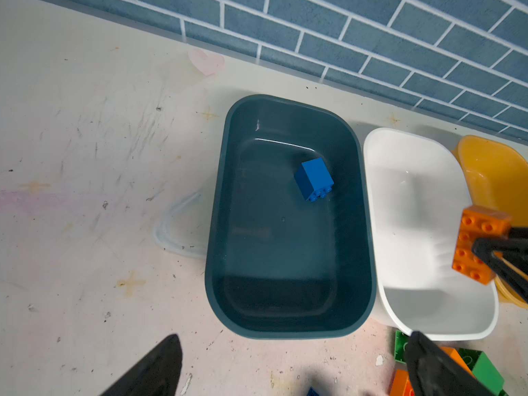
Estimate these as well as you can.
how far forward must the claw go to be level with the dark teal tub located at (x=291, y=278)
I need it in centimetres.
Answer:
14.7 centimetres
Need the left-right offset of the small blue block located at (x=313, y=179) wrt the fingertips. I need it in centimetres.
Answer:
right: 3.0 centimetres
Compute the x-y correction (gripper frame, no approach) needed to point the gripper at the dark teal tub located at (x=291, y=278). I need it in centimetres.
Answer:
right: 0.1 centimetres; down: 10.3 centimetres
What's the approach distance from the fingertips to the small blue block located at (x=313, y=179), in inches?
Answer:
8.5 inches
